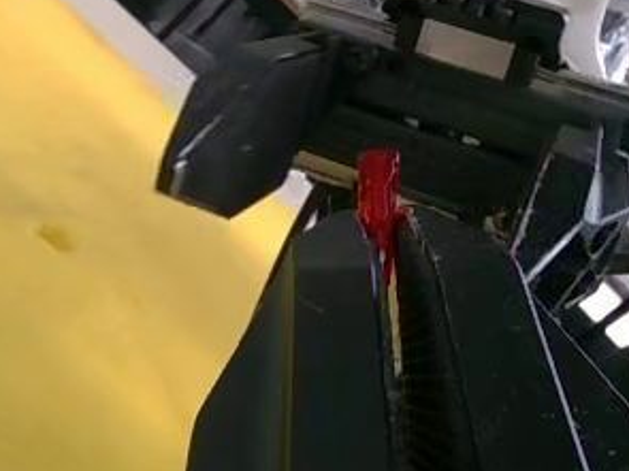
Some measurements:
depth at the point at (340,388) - 0.064 m
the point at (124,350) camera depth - 0.359 m
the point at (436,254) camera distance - 0.079 m
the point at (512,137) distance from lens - 0.178 m
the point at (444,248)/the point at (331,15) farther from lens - the point at (331,15)
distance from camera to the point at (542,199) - 0.159 m
